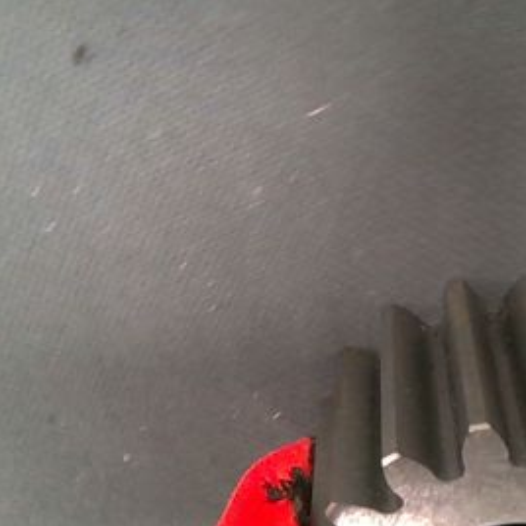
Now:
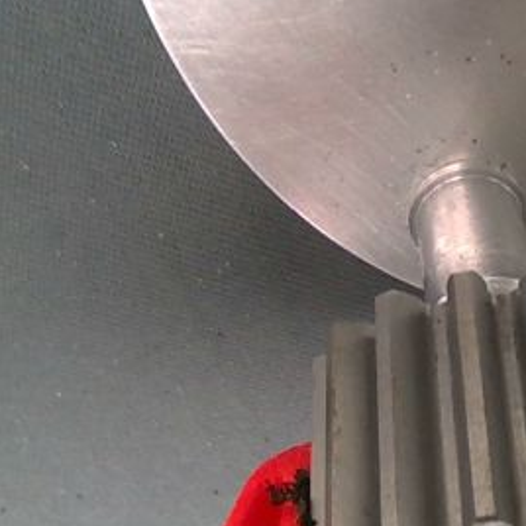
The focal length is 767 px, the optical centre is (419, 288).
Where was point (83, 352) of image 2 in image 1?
out of view
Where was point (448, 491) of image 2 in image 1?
moved
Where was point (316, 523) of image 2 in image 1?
on the gripper
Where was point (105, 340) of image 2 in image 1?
out of view
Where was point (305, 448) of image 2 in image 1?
on the gripper
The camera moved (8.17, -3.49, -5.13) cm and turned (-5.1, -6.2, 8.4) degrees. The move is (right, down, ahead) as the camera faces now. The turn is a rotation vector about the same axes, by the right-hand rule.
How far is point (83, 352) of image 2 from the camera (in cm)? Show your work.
Match in image 1: out of view, so can't triangulate
Depth ≈ 12.6 cm
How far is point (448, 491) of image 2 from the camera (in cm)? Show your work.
Match in image 1: it moved, so can't triangulate
Depth ≈ 6.9 cm
